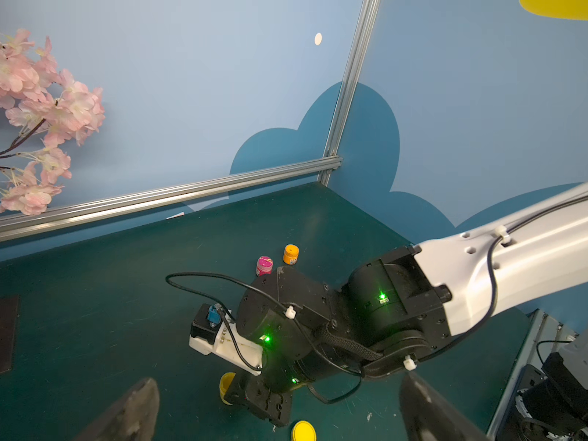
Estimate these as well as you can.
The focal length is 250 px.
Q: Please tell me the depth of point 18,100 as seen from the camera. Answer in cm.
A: 30.0 cm
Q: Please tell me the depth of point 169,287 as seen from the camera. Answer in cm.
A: 44.5 cm
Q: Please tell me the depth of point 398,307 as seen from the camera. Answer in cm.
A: 19.3 cm
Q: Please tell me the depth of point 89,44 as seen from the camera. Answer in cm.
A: 40.0 cm
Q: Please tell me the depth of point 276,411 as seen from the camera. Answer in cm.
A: 25.0 cm
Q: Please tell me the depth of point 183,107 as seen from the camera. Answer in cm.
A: 54.0 cm
